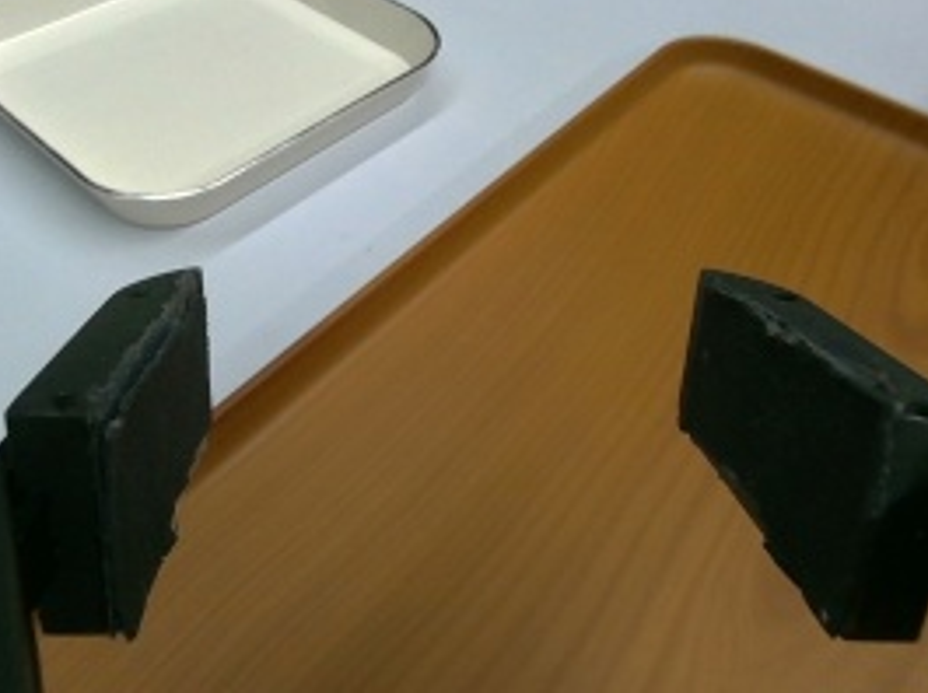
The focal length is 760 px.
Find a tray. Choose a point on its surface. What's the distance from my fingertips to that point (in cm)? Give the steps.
Where the fingertips would meet: at (446, 323), depth ≈ 11.4 cm
Tray: at (187, 57), depth ≈ 30.7 cm
Forward = object depth − fingertip depth = 30.7 − 11.4 = 19.3 cm
Right of the fingertips ≈ -8.8 cm
Down from the fingertips ≈ -9.5 cm
Distance = √(forward² + right² + down²) = √(19.3² + (-8.8)² + (-9.5)²) = 23.2 cm
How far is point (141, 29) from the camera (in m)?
0.32
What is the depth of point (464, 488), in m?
0.18
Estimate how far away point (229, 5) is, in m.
0.34
